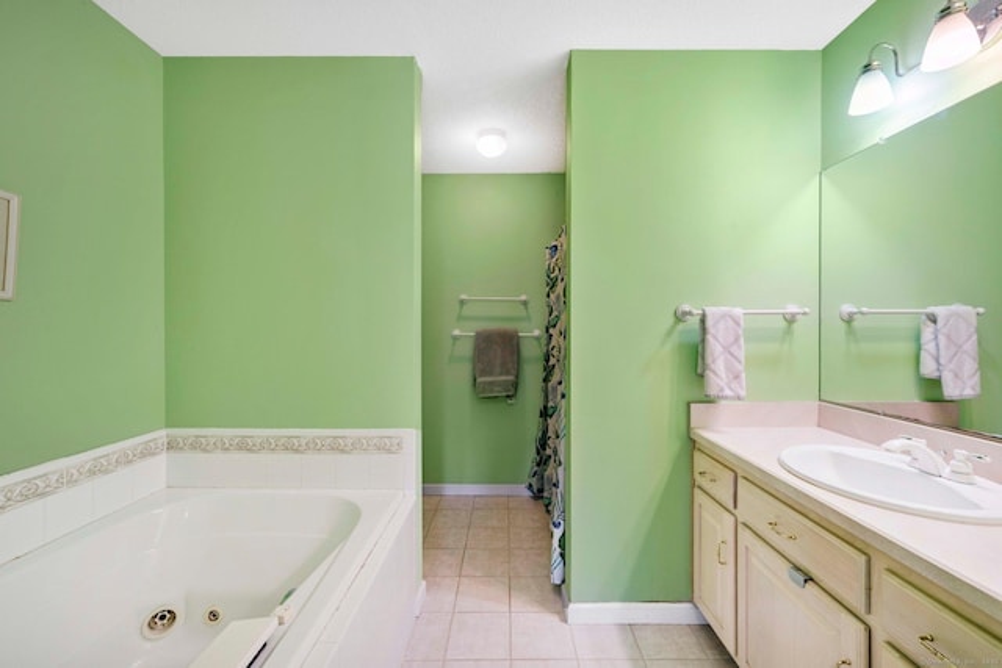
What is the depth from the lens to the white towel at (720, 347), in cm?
150.0
